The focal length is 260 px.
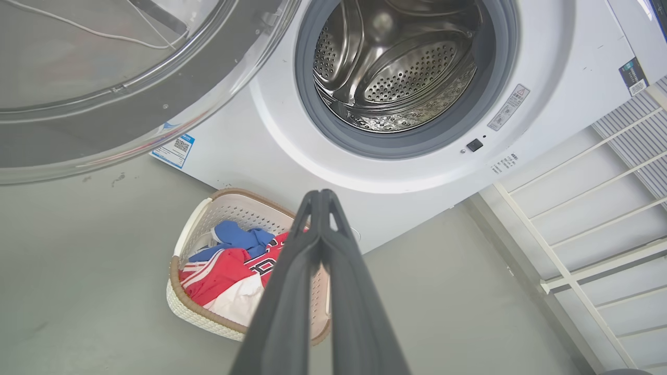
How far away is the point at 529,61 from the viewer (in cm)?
37.4

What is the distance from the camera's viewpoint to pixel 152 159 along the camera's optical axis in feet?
1.94

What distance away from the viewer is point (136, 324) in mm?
416

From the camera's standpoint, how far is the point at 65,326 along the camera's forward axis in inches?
14.17

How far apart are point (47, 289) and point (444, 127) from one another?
2.340 feet

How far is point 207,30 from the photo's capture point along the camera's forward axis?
0.24 meters

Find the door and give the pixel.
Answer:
(156, 106)

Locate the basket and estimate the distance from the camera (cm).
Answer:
[179,307], 37.2 cm

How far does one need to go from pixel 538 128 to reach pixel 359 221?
405 mm

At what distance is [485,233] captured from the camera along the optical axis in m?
1.64

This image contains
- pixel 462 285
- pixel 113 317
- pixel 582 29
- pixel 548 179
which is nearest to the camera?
pixel 582 29

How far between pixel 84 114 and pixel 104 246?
339 millimetres

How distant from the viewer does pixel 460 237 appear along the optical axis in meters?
1.38

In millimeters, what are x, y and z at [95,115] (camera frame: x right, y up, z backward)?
(-218, 62, -231)

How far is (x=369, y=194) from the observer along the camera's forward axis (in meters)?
0.57

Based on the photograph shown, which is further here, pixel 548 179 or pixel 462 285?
pixel 548 179

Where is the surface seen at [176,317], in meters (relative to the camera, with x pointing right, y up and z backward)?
(-0.276, -0.247, -0.454)

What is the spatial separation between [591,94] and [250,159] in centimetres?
60.9

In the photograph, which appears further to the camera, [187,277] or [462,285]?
[462,285]
